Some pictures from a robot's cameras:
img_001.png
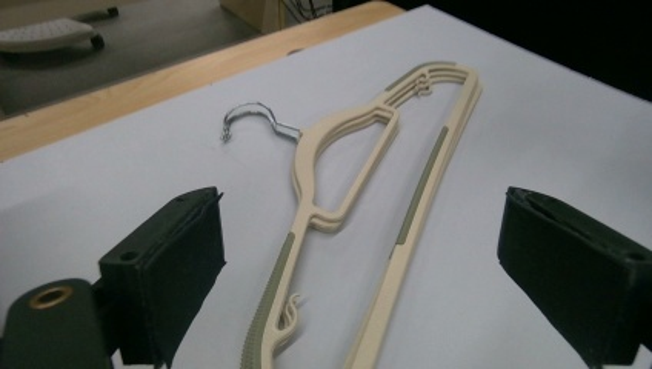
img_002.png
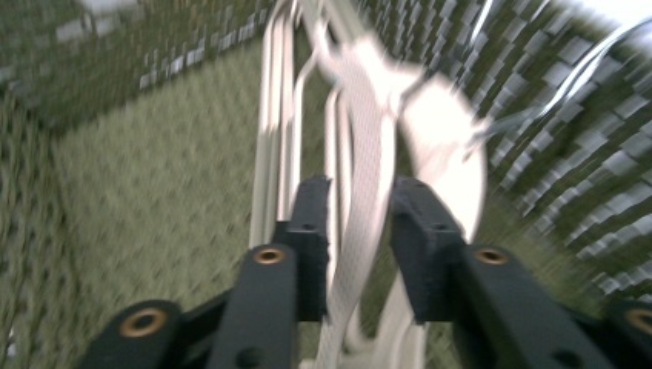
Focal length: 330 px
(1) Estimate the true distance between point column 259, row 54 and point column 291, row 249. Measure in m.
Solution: 0.259 m
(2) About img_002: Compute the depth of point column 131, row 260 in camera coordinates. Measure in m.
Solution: 0.213 m
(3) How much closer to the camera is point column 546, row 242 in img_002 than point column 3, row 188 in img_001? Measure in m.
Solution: 0.079 m
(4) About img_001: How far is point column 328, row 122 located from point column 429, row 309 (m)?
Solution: 0.191 m
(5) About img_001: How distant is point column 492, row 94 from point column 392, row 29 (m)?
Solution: 0.182 m
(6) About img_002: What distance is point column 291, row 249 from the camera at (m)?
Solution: 0.073 m
